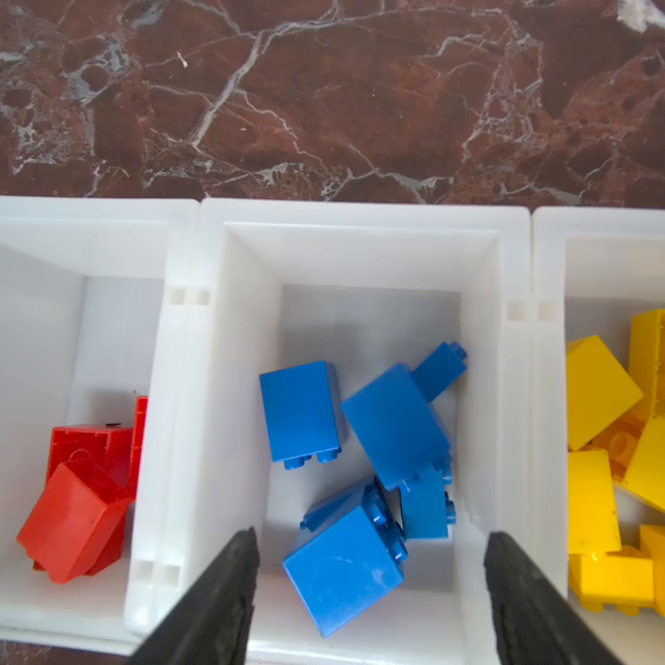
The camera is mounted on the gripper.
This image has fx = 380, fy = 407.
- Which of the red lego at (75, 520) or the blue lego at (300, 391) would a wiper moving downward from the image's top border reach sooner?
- the blue lego
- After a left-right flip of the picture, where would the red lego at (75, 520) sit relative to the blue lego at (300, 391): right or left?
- right
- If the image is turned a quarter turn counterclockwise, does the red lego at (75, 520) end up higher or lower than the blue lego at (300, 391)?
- lower
